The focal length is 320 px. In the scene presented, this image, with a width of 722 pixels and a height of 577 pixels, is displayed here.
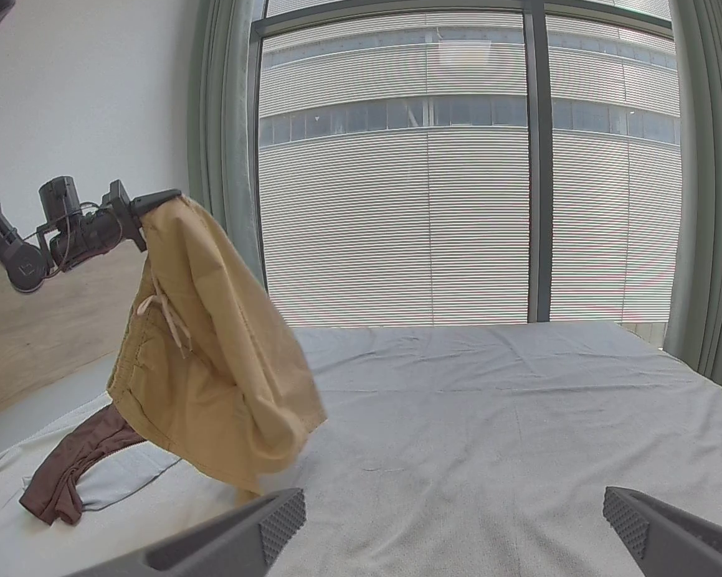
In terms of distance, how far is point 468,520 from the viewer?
356mm

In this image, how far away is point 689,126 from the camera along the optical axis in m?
0.91

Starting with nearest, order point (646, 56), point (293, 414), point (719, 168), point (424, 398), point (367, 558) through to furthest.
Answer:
point (367, 558), point (293, 414), point (424, 398), point (719, 168), point (646, 56)

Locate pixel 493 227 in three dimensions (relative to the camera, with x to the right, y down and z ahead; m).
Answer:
(0.618, -0.306, 1.454)

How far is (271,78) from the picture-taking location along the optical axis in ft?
5.52

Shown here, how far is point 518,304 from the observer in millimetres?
1459

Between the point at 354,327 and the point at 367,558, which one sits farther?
the point at 354,327

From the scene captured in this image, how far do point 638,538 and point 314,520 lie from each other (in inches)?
19.01

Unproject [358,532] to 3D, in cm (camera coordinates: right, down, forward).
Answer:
(-2.2, 33.4, 38.0)

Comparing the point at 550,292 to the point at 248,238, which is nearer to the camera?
the point at 550,292

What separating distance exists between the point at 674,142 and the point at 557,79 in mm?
673

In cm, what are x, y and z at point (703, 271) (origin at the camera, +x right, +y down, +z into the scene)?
(153.2, -13.8, 94.3)

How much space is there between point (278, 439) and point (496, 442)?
38.7 centimetres

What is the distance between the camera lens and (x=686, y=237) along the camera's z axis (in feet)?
3.22

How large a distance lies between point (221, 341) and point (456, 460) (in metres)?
0.42

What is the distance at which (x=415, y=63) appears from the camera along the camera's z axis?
1.46 meters

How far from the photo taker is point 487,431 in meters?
0.56

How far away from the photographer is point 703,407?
0.43 m

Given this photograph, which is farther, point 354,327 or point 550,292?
point 354,327

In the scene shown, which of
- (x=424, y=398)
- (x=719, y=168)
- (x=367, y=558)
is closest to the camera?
(x=367, y=558)

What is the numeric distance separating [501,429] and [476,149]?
52.13 inches

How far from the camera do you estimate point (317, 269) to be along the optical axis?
1.70 metres

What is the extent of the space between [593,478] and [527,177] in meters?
1.40
